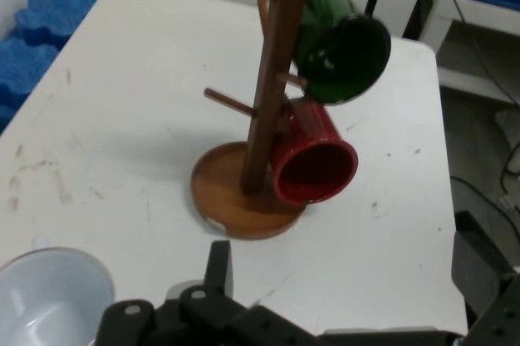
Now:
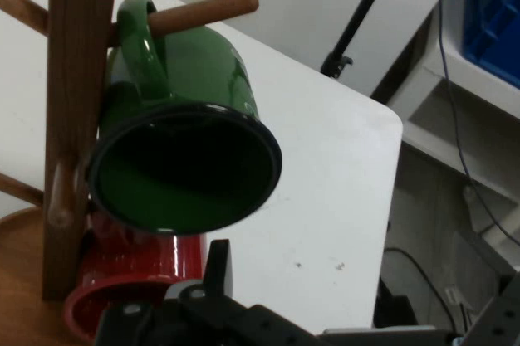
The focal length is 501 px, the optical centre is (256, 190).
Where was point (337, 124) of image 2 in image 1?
hidden
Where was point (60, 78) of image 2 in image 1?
[280, 23]
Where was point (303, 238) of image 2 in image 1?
[386, 139]
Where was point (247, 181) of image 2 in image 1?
[368, 67]
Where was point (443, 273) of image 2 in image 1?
[494, 187]
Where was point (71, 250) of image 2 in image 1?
[266, 144]
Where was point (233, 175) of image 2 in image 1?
[358, 68]
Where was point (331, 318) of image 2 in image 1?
[421, 182]
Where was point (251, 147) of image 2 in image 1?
[367, 46]
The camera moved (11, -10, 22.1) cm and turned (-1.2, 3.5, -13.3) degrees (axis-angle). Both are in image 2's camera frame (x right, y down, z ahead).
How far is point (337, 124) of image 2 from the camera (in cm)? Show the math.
Same point in image 1: hidden, so can't triangulate
Depth by eye ≈ 65.1 cm
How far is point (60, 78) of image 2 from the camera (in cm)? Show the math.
Same point in image 1: (280, 23)
Lens distortion: small
Without the rotation = (280, 23) rotated by (1.2, -3.5, 13.3) degrees = (289, 18)
Shift in x = 289 - 60 = 229 px
Pixels from centre = 289 - 256 = 33 px
Depth = (focal length · move right - pixels from centre · move ahead) / shift = (501 · 11 - 33 · 22.1) / 229 = (5511 - 729.3) / 229 = 4781.7 / 229 = 20.9 cm
